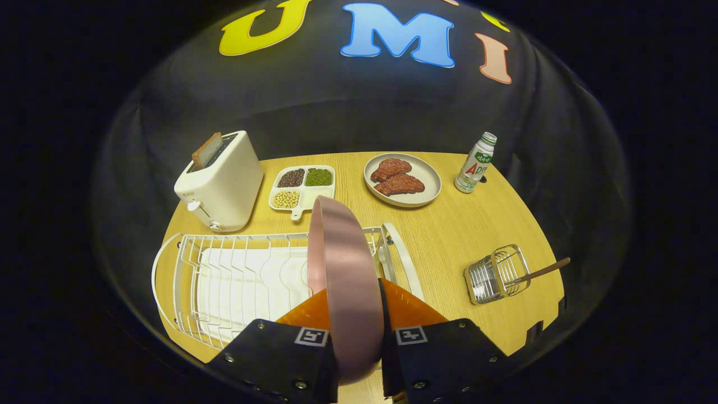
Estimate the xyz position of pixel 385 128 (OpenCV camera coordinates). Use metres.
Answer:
(0.070, -0.305, 0.545)

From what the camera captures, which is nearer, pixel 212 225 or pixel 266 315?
pixel 266 315

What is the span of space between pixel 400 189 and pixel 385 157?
0.147 meters

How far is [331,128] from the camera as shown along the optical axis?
51.6 centimetres

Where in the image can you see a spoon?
(545, 271)

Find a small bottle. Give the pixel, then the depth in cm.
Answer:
[475, 162], 37.0 cm

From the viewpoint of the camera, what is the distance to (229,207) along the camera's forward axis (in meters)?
0.275

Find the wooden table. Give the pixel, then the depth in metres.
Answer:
(449, 235), 0.349 metres

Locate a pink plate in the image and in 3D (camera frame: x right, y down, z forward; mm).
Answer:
(342, 264), at (-11, 32, 89)

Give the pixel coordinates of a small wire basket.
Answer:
(498, 273)

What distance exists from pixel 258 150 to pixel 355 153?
1.083 feet

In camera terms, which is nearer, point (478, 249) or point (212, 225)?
point (212, 225)

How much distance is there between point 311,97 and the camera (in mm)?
418

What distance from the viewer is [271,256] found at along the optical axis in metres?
0.290

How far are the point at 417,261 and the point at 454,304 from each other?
4.56 inches

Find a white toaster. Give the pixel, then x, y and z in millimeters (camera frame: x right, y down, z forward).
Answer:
[221,182], at (-245, -53, 243)

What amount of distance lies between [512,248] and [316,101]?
0.616 m

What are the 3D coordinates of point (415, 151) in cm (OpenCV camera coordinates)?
(19.1, -24.5, 63.3)

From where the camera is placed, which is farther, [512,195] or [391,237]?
[512,195]

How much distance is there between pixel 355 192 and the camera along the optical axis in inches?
16.97

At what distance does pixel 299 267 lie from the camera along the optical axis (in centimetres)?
28.3

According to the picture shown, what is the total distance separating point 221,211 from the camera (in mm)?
263

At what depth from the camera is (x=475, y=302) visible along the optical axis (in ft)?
0.761
